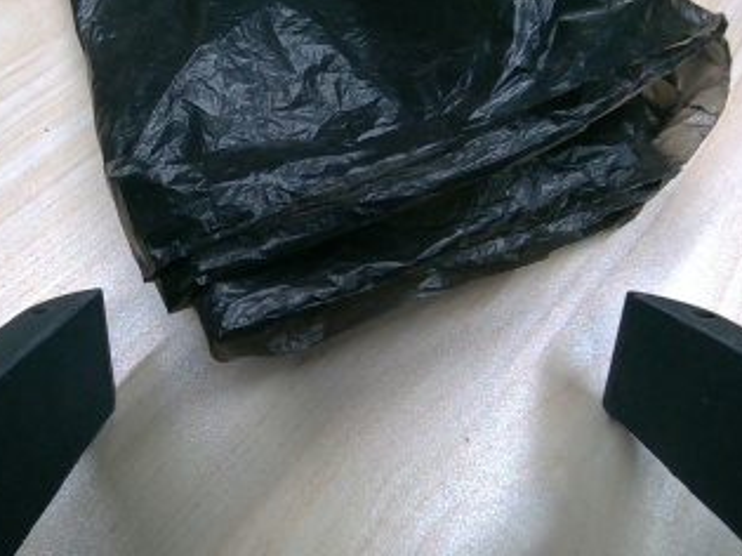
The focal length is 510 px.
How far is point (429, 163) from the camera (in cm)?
7.9
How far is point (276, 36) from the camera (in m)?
0.103
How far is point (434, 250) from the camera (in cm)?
8.6
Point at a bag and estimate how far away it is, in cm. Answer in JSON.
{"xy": [403, 168], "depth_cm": 7.8}
